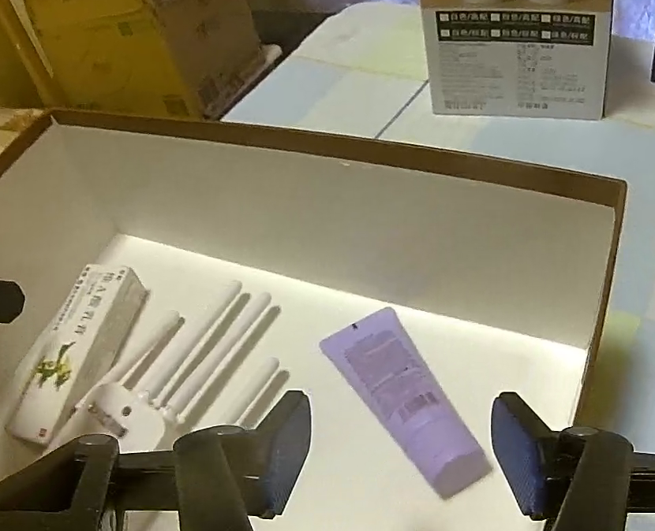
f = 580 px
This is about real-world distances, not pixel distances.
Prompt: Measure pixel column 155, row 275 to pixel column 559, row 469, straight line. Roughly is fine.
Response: about 0.34 m

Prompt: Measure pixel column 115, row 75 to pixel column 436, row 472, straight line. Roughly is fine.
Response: about 1.09 m

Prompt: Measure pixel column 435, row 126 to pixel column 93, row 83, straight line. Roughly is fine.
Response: about 0.96 m

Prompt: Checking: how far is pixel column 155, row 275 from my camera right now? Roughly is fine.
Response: about 0.39 m

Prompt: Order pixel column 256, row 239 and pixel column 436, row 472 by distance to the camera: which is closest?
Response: pixel column 436, row 472

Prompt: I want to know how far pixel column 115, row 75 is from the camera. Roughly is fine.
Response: about 1.10 m

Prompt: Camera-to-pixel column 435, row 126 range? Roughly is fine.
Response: about 0.44 m

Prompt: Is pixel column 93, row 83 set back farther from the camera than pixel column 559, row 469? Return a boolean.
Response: true

